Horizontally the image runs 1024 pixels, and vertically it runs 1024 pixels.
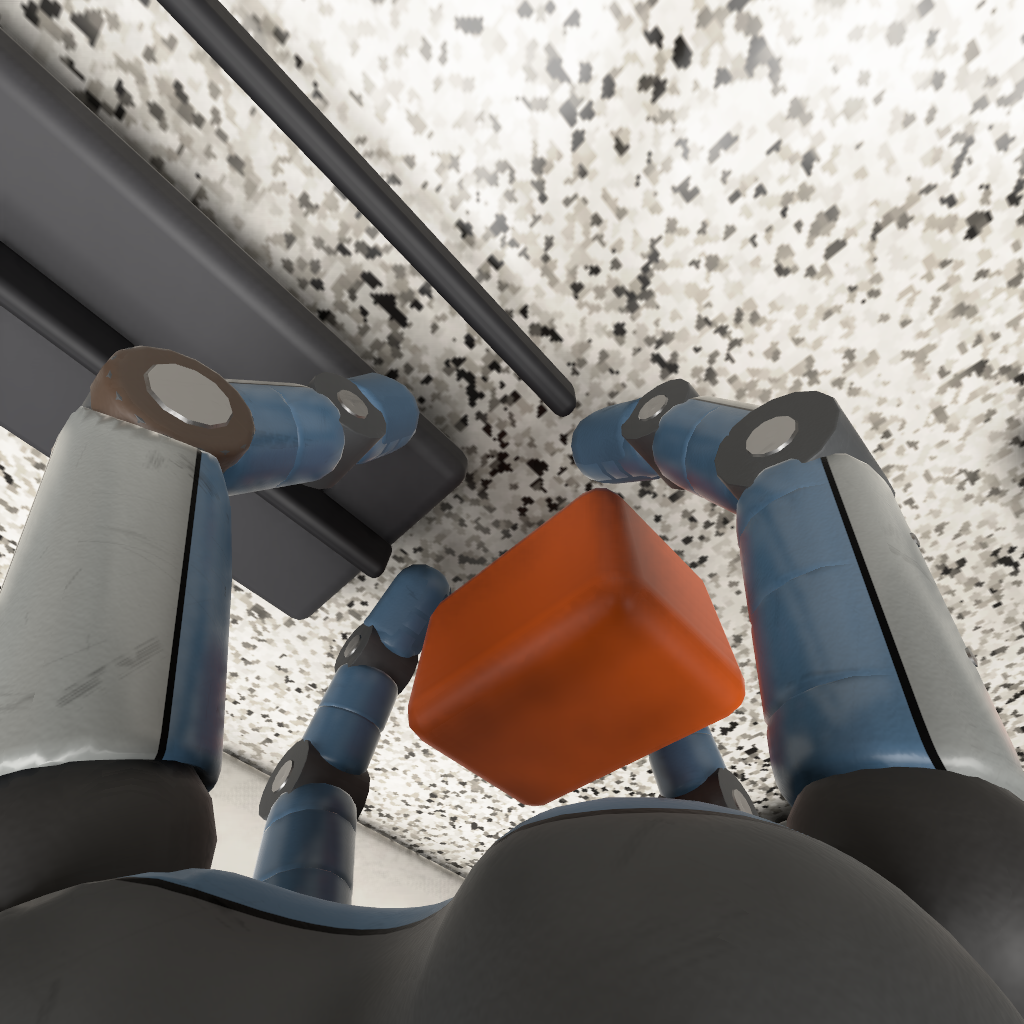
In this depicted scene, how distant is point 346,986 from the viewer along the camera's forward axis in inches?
1.61

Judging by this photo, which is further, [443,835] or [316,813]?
[443,835]

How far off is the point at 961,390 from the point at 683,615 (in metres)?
0.14

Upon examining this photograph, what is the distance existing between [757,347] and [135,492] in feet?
0.57

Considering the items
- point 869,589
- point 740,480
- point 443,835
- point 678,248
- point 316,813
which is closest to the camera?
point 869,589

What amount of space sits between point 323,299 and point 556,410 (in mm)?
89

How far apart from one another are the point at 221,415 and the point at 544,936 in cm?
8.3

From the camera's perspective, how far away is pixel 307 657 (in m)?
0.26

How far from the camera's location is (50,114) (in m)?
0.12

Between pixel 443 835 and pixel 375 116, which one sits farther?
pixel 443 835

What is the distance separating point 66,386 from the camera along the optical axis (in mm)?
160

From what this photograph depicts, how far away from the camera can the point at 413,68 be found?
0.455 ft

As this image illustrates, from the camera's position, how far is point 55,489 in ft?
0.21

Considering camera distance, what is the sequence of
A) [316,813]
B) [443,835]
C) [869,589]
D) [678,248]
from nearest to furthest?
[869,589] < [316,813] < [678,248] < [443,835]

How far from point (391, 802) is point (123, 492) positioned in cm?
31.6

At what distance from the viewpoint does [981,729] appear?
5.0cm

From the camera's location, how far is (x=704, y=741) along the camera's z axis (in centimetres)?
15.8

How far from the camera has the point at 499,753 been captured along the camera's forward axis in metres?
0.14

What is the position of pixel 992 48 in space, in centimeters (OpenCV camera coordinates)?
(12.0, -11.6, 13.2)

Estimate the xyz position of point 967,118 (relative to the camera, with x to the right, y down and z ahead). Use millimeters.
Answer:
(120, -104, 139)

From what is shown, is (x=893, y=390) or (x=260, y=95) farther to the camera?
(x=893, y=390)

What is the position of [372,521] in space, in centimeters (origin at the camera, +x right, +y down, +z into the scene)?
(-4.8, 0.3, 18.1)

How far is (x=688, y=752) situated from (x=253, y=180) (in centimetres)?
21.0
